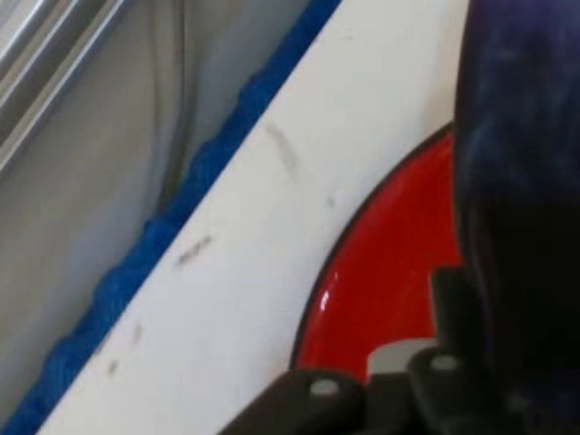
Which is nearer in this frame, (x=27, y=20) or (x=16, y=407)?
(x=27, y=20)

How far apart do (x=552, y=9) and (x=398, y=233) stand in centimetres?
23.2

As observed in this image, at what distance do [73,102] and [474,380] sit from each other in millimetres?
585

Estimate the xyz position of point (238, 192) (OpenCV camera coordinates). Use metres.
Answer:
(-0.020, -0.010, 0.427)

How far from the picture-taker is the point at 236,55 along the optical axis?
0.798 m

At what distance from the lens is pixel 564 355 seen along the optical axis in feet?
0.512

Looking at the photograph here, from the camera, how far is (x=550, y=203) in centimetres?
15.1

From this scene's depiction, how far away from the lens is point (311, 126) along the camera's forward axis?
16.59 inches

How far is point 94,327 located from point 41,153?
0.136 m

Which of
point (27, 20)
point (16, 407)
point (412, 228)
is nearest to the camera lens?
point (412, 228)

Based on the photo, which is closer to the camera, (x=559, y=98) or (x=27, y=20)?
(x=559, y=98)

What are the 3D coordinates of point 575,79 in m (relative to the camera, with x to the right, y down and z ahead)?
(0.040, -0.019, 0.147)

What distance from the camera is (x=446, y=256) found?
1.262 feet

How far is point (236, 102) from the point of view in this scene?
834 millimetres

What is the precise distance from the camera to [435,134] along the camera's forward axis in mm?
368

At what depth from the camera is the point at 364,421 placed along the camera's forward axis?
138 mm

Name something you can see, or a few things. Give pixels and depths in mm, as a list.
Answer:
- eggplant [547,125]: 149 mm

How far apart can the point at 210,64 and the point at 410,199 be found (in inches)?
17.07
